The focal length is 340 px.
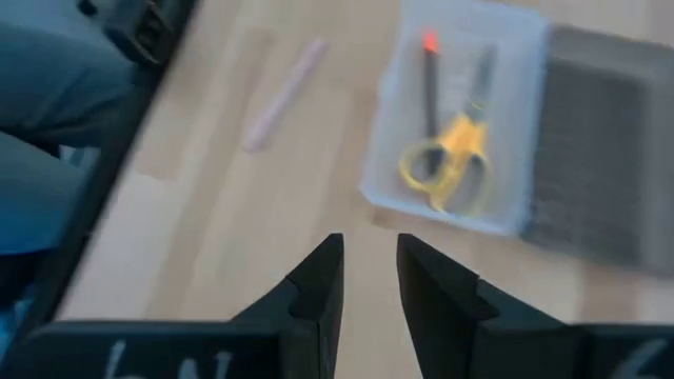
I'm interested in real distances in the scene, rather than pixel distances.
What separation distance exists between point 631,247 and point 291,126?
31.8 cm

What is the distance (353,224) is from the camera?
29.6 cm

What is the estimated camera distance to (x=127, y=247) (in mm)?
282

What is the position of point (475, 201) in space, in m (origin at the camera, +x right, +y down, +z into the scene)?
(0.118, 0.009, 0.297)

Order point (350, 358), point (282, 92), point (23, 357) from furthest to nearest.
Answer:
point (282, 92)
point (350, 358)
point (23, 357)

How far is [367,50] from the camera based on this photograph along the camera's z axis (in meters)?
0.349

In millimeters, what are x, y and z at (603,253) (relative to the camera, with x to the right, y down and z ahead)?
(224, 53, 286)

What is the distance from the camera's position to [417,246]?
91 mm

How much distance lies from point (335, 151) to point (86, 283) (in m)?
0.236

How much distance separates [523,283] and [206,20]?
0.403 m

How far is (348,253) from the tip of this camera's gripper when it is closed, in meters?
0.183

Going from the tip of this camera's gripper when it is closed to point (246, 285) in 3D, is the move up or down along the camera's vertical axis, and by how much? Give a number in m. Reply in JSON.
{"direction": "down", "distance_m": 0.059}

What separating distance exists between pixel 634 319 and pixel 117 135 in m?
0.490

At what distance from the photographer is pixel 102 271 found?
10.88 inches

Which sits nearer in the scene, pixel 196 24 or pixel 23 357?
pixel 23 357

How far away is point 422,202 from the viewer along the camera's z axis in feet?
0.968

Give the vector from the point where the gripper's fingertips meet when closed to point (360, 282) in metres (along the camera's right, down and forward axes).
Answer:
(0.006, 0.057, 0.173)

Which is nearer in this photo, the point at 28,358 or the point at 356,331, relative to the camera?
the point at 28,358

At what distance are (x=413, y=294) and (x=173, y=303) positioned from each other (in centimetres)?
25.0

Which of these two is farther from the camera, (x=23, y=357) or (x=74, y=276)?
(x=74, y=276)

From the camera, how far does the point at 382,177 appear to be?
0.300 m

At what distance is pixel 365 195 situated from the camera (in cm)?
29.2

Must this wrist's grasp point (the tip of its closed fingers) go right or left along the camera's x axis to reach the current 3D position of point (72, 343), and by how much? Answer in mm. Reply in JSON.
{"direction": "left", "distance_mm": 39}

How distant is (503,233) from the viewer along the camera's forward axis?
0.914 feet

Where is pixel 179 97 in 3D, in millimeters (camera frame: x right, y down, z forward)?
(-158, -92, 328)

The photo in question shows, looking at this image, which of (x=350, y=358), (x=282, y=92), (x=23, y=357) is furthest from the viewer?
(x=282, y=92)

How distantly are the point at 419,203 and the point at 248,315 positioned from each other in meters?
0.249
